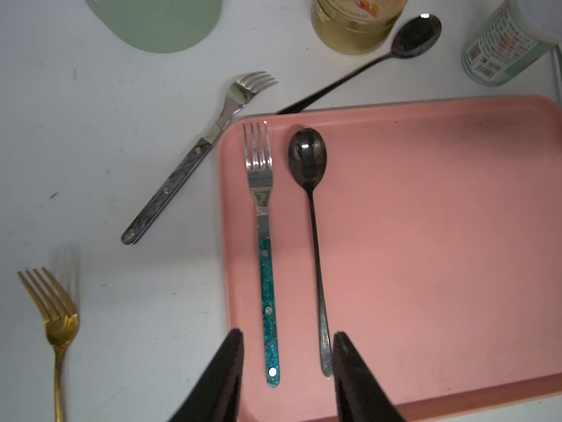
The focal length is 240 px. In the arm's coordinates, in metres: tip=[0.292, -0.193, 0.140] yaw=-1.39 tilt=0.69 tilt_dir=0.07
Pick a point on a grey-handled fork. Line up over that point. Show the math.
Grey-handled fork: at (190, 161)
Where the gripper would land: (278, 295)
Offset right in the picture ≈ -0.085 m
Offset up in the picture ≈ 0.116 m
Picture right, in the arm's axes = (cos(yaw), sin(yaw)) = (cos(-1.39), sin(-1.39)) = (0.180, -0.984)
Picture up, in the arm's axes = (-sin(yaw), cos(yaw)) = (0.984, 0.180)
Move = offset right × picture right + offset up × picture up = -0.085 × (0.180, -0.984) + 0.116 × (0.984, 0.180) = (0.099, 0.105) m
New position = tip + move = (0.292, -0.193) + (0.099, 0.105) = (0.391, -0.088) m
Distance to move = √(0.099² + 0.105²) = 0.144 m
Already lined up (within 0.02 m)? 0.144 ≥ 0.02, so no
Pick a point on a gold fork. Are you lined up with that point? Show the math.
Gold fork: at (60, 325)
Where the gripper would land: (278, 295)
Offset right in the picture ≈ -0.187 m
Offset up in the picture ≈ -0.021 m
Picture right, in the arm's axes = (cos(yaw), sin(yaw)) = (cos(-1.39), sin(-1.39)) = (0.180, -0.984)
Picture up, in the arm's axes = (-sin(yaw), cos(yaw)) = (0.984, 0.180)
Move = offset right × picture right + offset up × picture up = -0.187 × (0.180, -0.984) + (-0.021) × (0.984, 0.180) = (-0.054, 0.180) m
New position = tip + move = (0.292, -0.193) + (-0.054, 0.180) = (0.238, -0.013) m
Distance to move = √((-0.054)² + 0.180²) = 0.188 m
Lined up (within 0.02 m)? 0.188 ≥ 0.02, so no
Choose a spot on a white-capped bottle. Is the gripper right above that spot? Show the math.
White-capped bottle: at (516, 40)
Where the gripper would land: (278, 295)
Offset right in the picture ≈ 0.222 m
Offset up in the picture ≈ 0.219 m
Picture right, in the arm's axes = (cos(yaw), sin(yaw)) = (cos(-1.39), sin(-1.39)) = (0.180, -0.984)
Picture up, in the arm's axes = (-sin(yaw), cos(yaw)) = (0.984, 0.180)
Move = offset right × picture right + offset up × picture up = 0.222 × (0.180, -0.984) + 0.219 × (0.984, 0.180) = (0.255, -0.179) m
New position = tip + move = (0.292, -0.193) + (0.255, -0.179) = (0.547, -0.372) m
Distance to move = √(0.255² + (-0.179)²) = 0.312 m
Lined up (within 0.02 m)? 0.312 ≥ 0.02, so no
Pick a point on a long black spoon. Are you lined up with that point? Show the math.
Long black spoon: at (417, 35)
Where the gripper would land: (278, 295)
Offset right in the picture ≈ 0.150 m
Offset up in the picture ≈ 0.254 m
Picture right, in the arm's axes = (cos(yaw), sin(yaw)) = (cos(-1.39), sin(-1.39)) = (0.180, -0.984)
Picture up, in the arm's axes = (-sin(yaw), cos(yaw)) = (0.984, 0.180)
Move = offset right × picture right + offset up × picture up = 0.150 × (0.180, -0.984) + 0.254 × (0.984, 0.180) = (0.277, -0.102) m
New position = tip + move = (0.292, -0.193) + (0.277, -0.102) = (0.569, -0.295) m
Distance to move = √(0.277² + (-0.102)²) = 0.295 m
Lined up (within 0.02 m)? 0.295 ≥ 0.02, so no
